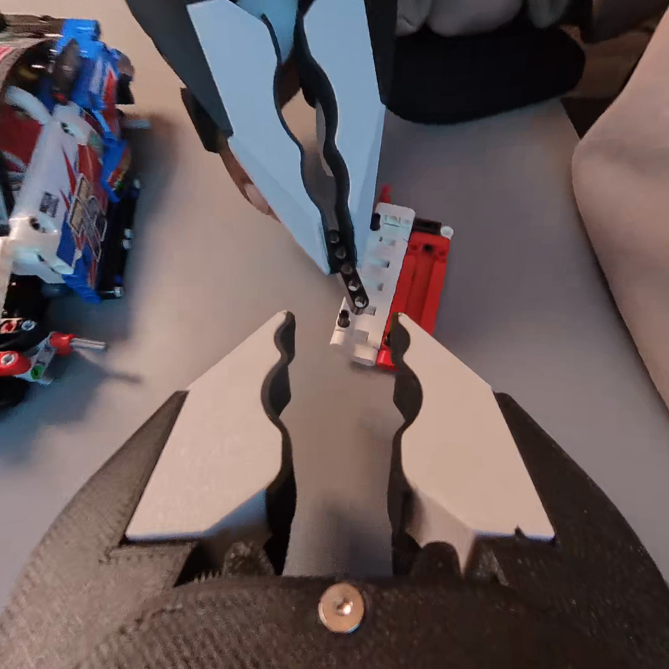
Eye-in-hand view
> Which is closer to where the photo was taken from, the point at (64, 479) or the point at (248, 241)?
the point at (64, 479)
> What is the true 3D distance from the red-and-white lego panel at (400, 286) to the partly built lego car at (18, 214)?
approximately 17.5 centimeters
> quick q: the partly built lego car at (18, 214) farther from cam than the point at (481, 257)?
no
